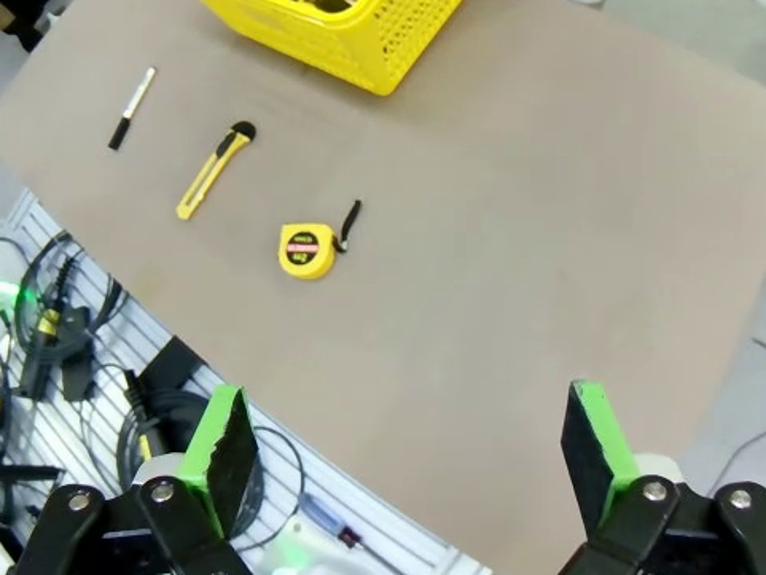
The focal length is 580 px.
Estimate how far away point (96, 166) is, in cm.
75.3
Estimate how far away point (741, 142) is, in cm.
56.1
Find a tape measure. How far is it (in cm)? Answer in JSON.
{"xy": [309, 246], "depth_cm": 60.5}
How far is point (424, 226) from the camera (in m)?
0.608
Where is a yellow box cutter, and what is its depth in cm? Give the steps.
Location: (241, 134)
Opposite edges: (177, 214), (249, 123)
Size in the image = sqrt((249 - 177)^2 + (214 - 123)^2) = 116 px
Real size: about 14.4 cm
Depth = focal length * real size / size in the image = 580 * 14.4 / 116 = 72.0 cm
